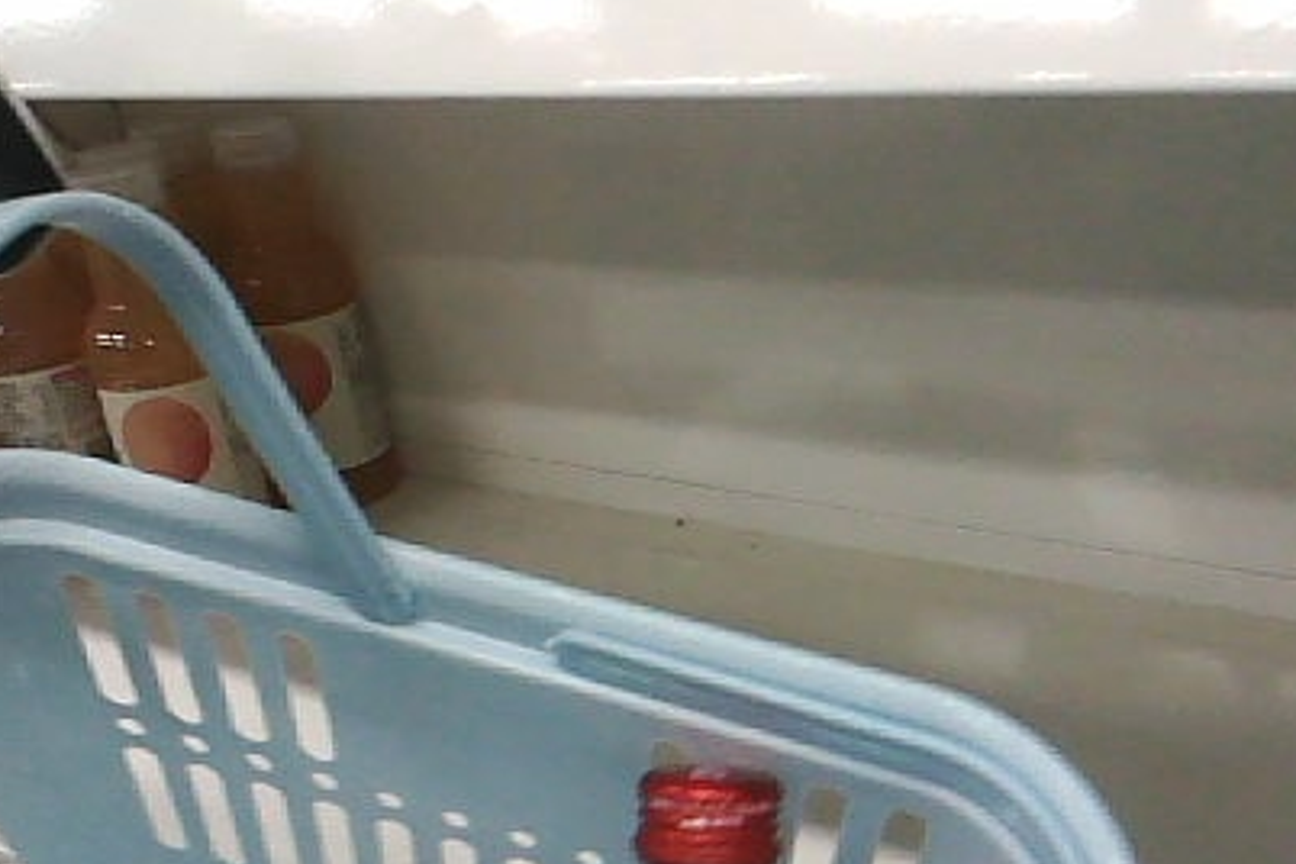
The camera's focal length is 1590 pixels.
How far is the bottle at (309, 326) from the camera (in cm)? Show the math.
True size: about 19.6 cm
Edges: (229, 124), (378, 498)
Apparent size = sqrt((378 - 229)^2 + (498 - 124)^2) = 403 px
Distance from the camera = focal length * true size / apparent size = 1590 * 19.6 / 403 = 77.3 cm
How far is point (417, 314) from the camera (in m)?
0.841
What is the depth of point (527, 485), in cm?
84.8
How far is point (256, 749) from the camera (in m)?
0.396
